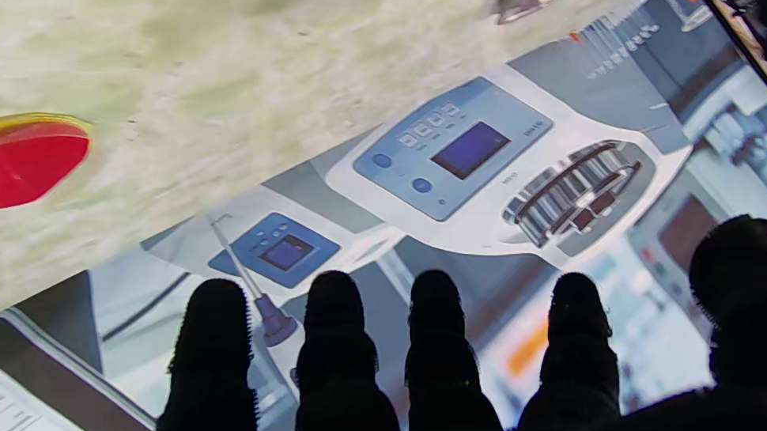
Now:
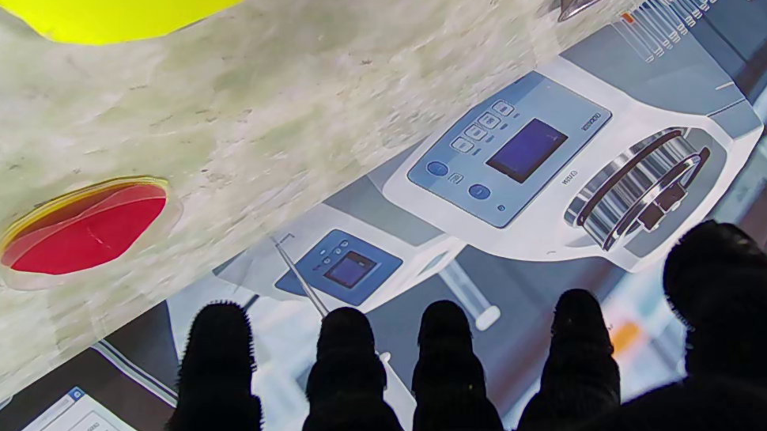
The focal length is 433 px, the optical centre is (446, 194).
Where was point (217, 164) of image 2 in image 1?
[146, 116]
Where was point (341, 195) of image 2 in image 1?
[282, 179]
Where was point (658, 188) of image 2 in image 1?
[592, 194]
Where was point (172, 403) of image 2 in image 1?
[88, 378]
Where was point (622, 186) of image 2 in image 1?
[559, 190]
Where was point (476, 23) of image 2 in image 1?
[414, 13]
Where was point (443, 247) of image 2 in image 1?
[382, 235]
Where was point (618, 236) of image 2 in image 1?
[552, 235]
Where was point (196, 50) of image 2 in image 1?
out of view
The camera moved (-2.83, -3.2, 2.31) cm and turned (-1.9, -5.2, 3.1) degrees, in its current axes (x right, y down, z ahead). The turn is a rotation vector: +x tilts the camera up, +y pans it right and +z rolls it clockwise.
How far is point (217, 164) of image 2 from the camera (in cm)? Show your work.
Match in image 1: (146, 116)
Lens distortion: small
With the camera's turn undone = (146, 116) rotated by (1.9, 5.2, -3.1) degrees = (195, 120)
Parallax in y = 120 - 164 = -44 px
Pixels from centre = 120 - 194 = -74 px
Depth = (focal length * move down - pixels from centre * move ahead) / parallax = (433 * (-3.2) - (-74) * 2.31) / (-44) = (-1385.6 - (-170.94)) / (-44) = -1214.66 / (-44) = 27.6 cm
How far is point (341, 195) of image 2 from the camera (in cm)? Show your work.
Match in image 1: (282, 179)
Lens distortion: small
With the camera's turn undone = (282, 179) rotated by (1.9, 5.2, -3.1) degrees = (324, 173)
Parallax in y = 173 - 195 = -22 px
Pixels from centre = 173 - 194 = -21 px
Depth = (focal length * move down - pixels from centre * move ahead) / parallax = (433 * (-3.2) - (-21) * 2.31) / (-22) = (-1385.6 - (-48.51)) / (-22) = -1337.09 / (-22) = 60.8 cm
